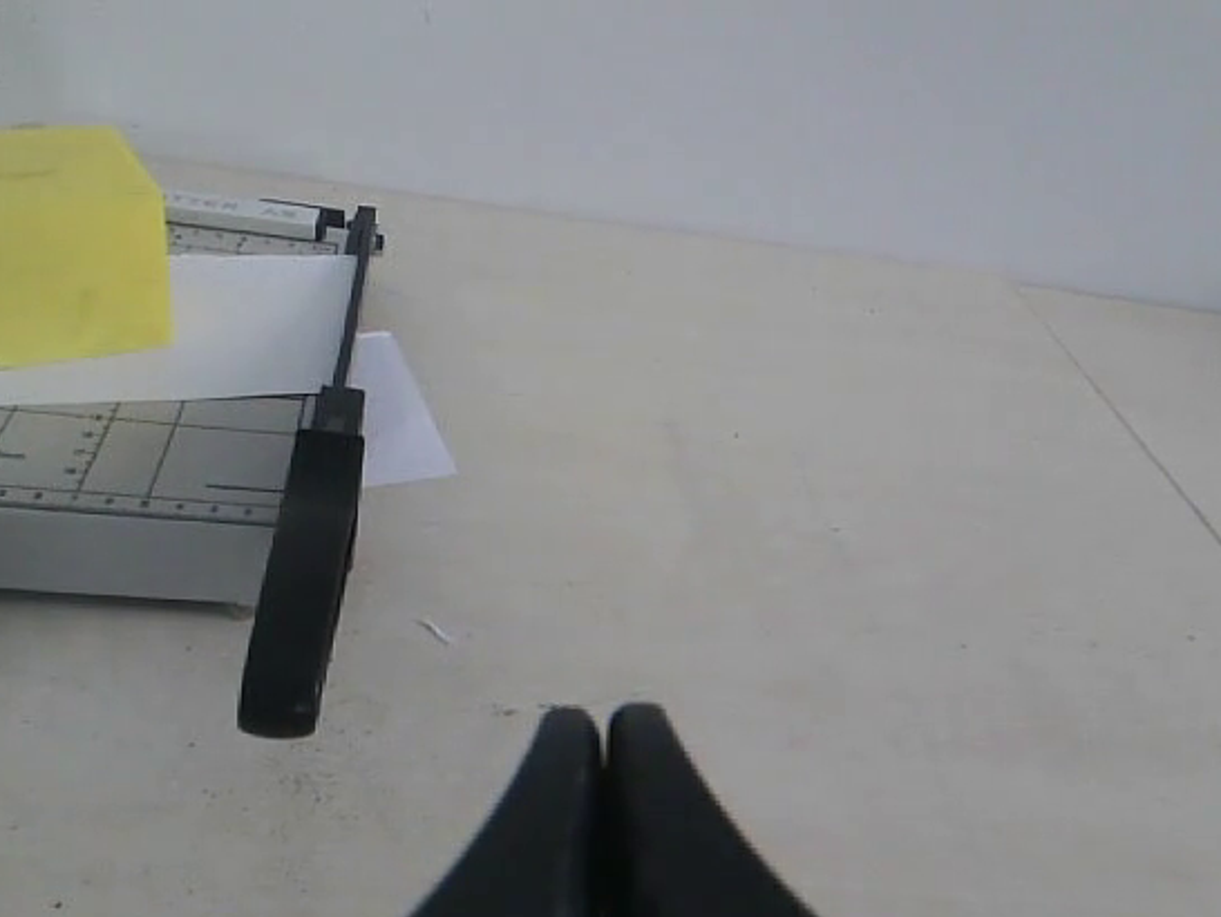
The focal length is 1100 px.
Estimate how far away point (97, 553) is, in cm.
34.2
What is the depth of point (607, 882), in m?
0.098
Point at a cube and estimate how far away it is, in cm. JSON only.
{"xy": [52, 244], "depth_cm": 37.2}
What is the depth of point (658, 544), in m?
0.434
